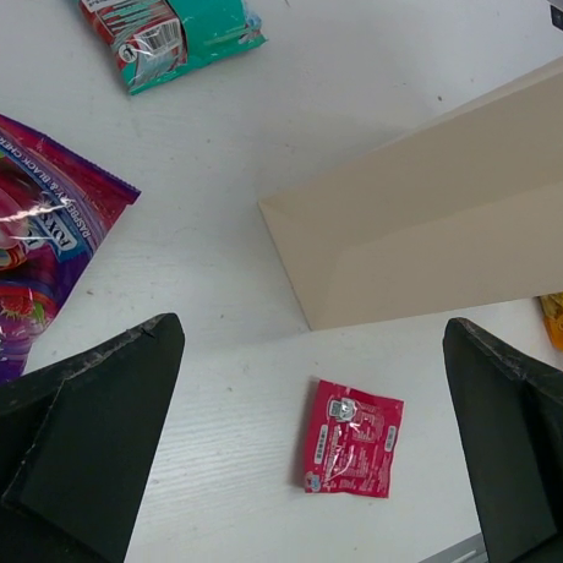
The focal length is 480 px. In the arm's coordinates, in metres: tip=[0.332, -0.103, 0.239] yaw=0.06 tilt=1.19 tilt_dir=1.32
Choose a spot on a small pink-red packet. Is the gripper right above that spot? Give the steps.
Small pink-red packet: pixel (354, 425)
Going straight down, the gripper lands at: (125, 349)
Error right in the image ≈ 0.195 m
Error up in the image ≈ -0.061 m
Image right, in the arm's axes = (cos(yaw), sin(yaw)) = (cos(0.06), sin(0.06)) = (0.998, 0.060)
Image up, in the arm's axes = (-sin(yaw), cos(yaw)) = (-0.060, 0.998)
Move = error right * image right + error up * image up = 0.195 * (0.998, 0.060) + (-0.061) * (-0.060, 0.998) = (0.198, -0.049) m
Goal = tip + move = (0.332, -0.103) + (0.198, -0.049) = (0.530, -0.152) m
Length of the move = sqrt(0.198^2 + (-0.049)^2) = 0.204 m
Lined up (within 0.02 m)? 0.204 >= 0.02, so no
